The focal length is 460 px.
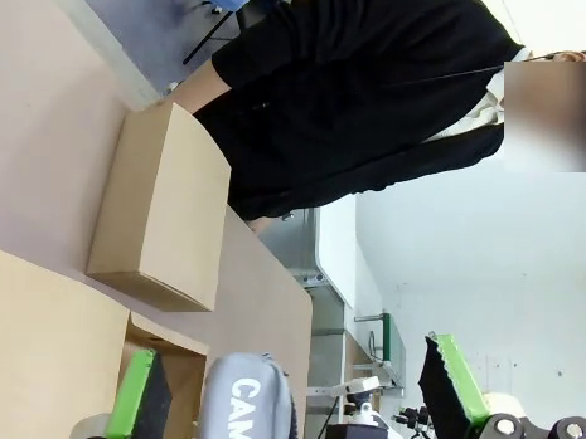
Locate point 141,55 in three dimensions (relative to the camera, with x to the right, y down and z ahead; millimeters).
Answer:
(-765, -846, 2155)

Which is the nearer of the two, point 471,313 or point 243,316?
point 243,316

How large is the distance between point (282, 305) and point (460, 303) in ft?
9.611

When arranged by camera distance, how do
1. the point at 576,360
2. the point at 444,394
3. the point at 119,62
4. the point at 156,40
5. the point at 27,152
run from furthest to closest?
the point at 576,360, the point at 156,40, the point at 119,62, the point at 27,152, the point at 444,394

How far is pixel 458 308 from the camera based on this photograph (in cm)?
362.4

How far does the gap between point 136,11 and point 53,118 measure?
1.960 m

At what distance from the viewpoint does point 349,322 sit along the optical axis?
2.141 m

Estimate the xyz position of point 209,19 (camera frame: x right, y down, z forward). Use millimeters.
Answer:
(-544, -1347, 2834)

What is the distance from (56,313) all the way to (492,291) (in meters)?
3.773

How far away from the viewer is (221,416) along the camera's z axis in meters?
0.450

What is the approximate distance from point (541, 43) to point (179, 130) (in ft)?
10.238

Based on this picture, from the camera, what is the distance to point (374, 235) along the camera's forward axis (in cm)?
350.7

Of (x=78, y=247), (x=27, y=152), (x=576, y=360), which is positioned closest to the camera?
(x=27, y=152)

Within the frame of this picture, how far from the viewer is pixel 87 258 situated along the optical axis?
0.524 metres

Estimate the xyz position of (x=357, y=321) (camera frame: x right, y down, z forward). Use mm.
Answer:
(323, 506, 2229)

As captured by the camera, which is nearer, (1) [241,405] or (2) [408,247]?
(1) [241,405]

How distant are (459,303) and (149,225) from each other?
357.5 cm

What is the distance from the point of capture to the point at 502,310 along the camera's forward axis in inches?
136.84

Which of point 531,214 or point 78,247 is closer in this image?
point 78,247

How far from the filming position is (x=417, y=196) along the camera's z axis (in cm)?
312.8

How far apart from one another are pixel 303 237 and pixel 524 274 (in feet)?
8.768

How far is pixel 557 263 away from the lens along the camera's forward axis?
10.921 feet

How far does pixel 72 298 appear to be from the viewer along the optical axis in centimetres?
38.8
